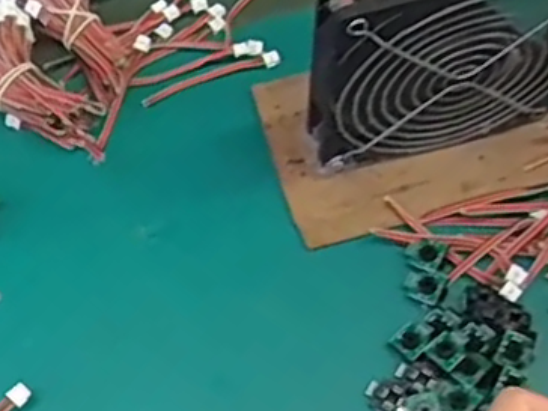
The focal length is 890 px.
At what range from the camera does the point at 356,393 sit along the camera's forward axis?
39.3cm

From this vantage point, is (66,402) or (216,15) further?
(216,15)

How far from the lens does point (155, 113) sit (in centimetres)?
45.8

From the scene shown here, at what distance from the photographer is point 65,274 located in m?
0.421

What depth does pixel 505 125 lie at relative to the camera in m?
0.443

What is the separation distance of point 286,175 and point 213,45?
0.288ft

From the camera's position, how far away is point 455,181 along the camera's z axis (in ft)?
1.431

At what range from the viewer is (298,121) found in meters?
0.455

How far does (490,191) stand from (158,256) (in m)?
0.163

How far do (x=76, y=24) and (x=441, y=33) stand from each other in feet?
0.655

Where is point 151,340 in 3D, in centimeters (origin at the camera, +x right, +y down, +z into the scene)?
(-5.7, 6.3, 40.8)

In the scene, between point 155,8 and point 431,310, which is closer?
point 431,310

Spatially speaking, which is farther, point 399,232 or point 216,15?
point 216,15

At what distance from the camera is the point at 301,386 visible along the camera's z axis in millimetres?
397

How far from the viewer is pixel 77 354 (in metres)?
0.401

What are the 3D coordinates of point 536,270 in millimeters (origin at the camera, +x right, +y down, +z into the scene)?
(120, 30, 413)

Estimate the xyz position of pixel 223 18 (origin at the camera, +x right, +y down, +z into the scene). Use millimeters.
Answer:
(-28, -102, 481)

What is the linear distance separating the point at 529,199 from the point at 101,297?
0.209 m

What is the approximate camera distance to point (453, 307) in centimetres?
40.1

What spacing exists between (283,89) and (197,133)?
0.165ft

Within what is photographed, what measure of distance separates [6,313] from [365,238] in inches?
6.76
